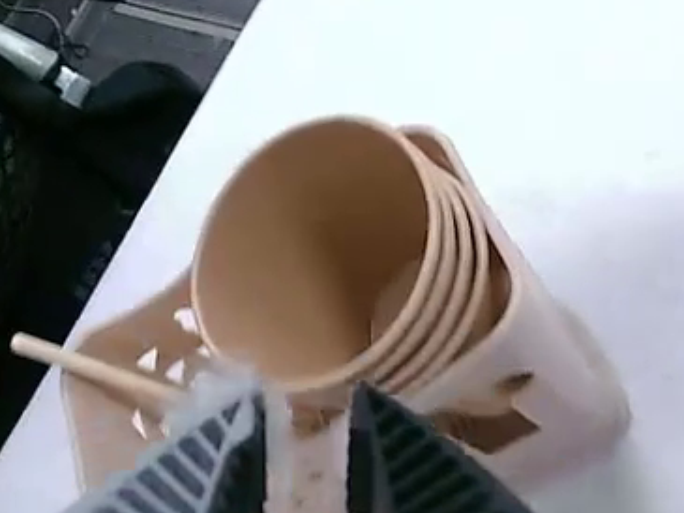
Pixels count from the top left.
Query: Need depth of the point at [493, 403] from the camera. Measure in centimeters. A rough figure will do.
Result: 27 cm
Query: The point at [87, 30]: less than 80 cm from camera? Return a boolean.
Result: false
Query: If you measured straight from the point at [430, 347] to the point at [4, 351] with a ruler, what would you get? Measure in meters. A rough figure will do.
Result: 0.69 m
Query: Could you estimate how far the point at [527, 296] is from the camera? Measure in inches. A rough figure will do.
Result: 9 in
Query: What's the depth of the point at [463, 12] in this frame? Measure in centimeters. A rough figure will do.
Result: 45 cm
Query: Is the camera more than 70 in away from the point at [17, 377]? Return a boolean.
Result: false
